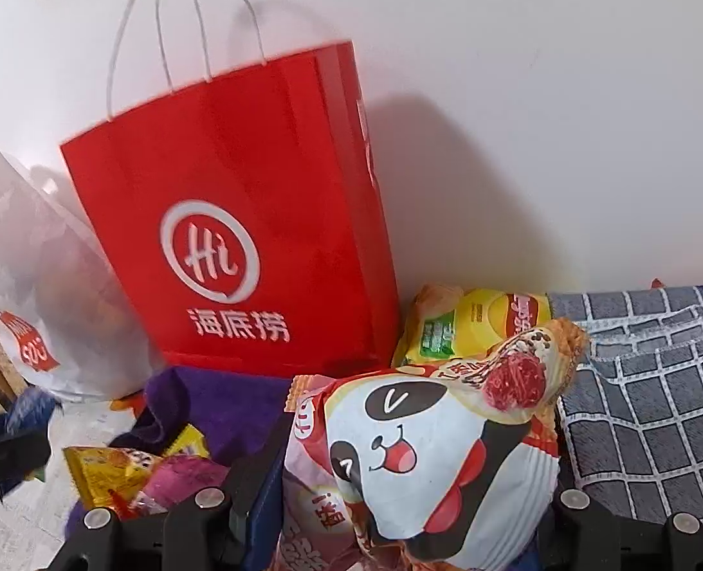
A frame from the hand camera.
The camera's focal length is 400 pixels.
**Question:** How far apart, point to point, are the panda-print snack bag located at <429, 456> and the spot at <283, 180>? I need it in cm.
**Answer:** Around 18.7 centimeters, point to point.

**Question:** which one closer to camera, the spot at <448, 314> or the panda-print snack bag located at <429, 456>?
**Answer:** The panda-print snack bag located at <429, 456> is the nearer one.

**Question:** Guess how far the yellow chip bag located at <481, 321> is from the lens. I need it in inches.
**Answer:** Its depth is about 12.5 inches.

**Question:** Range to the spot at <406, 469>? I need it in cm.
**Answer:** Looks like 6.5 centimeters.

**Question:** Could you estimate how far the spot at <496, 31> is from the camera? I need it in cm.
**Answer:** It's 25.2 centimeters away.

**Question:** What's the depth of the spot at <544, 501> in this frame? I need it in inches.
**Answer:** 2.4 inches from the camera.

